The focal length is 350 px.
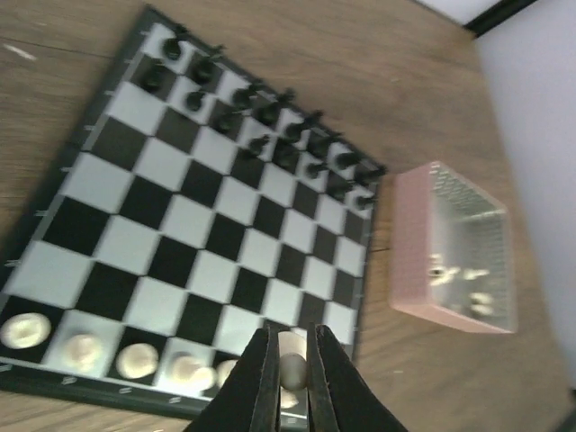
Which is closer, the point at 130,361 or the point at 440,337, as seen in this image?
the point at 130,361

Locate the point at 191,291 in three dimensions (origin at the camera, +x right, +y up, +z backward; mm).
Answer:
(-71, -51, -248)

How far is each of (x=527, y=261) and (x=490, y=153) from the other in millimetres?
199

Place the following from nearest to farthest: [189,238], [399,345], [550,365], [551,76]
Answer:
[189,238]
[399,345]
[550,365]
[551,76]

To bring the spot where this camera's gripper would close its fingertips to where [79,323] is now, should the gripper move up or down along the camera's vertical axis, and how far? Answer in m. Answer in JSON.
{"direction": "down", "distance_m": 0.027}

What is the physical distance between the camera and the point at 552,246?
645mm

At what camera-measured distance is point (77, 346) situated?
201 mm

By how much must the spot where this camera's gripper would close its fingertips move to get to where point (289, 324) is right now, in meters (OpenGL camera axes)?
(-0.002, -0.051, -0.193)

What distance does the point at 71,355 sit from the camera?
199 millimetres

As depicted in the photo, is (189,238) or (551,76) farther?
(551,76)

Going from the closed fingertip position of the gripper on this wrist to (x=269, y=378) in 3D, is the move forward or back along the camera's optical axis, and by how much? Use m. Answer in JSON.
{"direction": "back", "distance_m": 0.026}

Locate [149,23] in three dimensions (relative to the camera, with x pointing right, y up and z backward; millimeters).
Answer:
(-113, 155, -277)

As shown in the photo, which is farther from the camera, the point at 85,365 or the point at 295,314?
the point at 295,314

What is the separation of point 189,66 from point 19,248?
184 mm

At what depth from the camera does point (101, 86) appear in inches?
9.66

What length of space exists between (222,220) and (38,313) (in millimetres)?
130

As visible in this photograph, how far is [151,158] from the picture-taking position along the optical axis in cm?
25.3

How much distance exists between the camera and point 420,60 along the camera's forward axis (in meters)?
0.551

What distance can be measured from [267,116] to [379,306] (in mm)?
226

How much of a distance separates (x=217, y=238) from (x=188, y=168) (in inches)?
2.27

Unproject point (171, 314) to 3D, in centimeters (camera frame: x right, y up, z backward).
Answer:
(-8.1, -6.4, -23.7)

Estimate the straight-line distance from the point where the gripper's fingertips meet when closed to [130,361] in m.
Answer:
0.160

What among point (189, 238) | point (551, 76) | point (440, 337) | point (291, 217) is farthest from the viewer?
point (551, 76)

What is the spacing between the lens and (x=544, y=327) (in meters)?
0.587

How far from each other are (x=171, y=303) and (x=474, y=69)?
27.39 inches

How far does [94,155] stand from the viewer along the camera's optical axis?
0.760ft

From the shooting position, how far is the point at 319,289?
0.314 m
